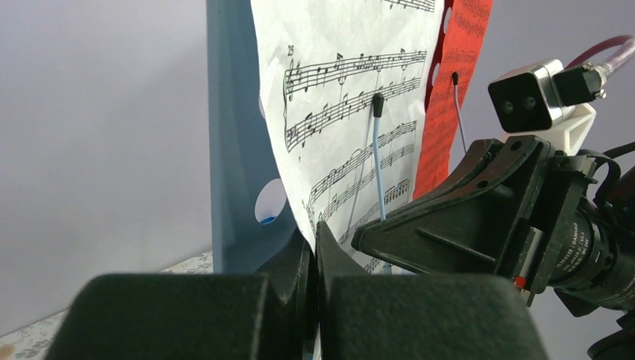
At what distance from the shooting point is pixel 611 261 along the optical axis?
20.5 centimetres

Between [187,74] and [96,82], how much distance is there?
140 mm

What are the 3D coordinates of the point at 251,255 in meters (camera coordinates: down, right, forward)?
(0.030, -0.028, 0.134)

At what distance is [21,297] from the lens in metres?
0.563

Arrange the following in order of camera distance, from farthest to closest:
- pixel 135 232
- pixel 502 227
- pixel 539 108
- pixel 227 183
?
1. pixel 135 232
2. pixel 539 108
3. pixel 502 227
4. pixel 227 183

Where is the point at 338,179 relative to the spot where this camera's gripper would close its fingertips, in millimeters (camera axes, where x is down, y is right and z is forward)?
(-21, 12, 16)

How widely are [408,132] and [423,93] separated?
0.114 ft

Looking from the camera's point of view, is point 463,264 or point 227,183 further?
point 463,264

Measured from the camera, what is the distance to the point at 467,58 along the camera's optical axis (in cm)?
35.1

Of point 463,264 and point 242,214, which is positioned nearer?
point 242,214

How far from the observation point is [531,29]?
2.172ft

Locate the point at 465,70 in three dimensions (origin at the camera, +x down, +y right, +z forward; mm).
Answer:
(-127, 165, 360)

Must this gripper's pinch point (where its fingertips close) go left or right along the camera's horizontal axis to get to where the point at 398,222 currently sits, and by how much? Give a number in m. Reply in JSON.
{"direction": "right", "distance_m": 0.049}

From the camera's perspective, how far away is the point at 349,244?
0.201m

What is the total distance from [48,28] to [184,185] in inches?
13.97

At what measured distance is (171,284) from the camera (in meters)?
0.034

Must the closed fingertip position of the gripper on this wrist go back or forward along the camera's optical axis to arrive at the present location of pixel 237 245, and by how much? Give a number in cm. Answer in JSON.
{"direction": "back", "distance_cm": 2.1}

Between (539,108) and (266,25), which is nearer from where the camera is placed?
(266,25)

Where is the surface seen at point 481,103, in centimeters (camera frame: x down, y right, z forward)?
(-18.8, 38.5, 75.7)

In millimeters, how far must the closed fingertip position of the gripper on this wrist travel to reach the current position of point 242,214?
37

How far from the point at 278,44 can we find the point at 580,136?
0.210 metres

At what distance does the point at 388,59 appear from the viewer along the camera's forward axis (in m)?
0.178

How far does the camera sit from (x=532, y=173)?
18.5 cm

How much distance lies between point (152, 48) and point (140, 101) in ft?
0.292

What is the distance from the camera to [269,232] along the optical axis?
0.450 feet

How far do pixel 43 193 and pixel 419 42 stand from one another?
0.582 m

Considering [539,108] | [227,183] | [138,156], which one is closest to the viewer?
[227,183]
